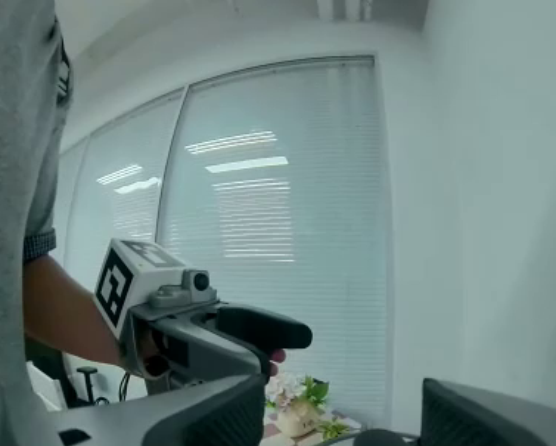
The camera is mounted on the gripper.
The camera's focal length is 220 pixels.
* **camera range to the surface at (425, 142):** 77.0 centimeters
* **3D dist the surface at (375, 141) to the surface at (219, 172):** 69.7 centimeters
* **depth reading for the surface at (375, 141):** 86.4 centimeters
* **the surface at (422, 102) distance to camera:** 82.0 centimeters
* **the surface at (370, 158) z distance from camera:** 84.9 centimeters
* **sensor-to-surface at (202, 372) distance:** 12.0 centimeters
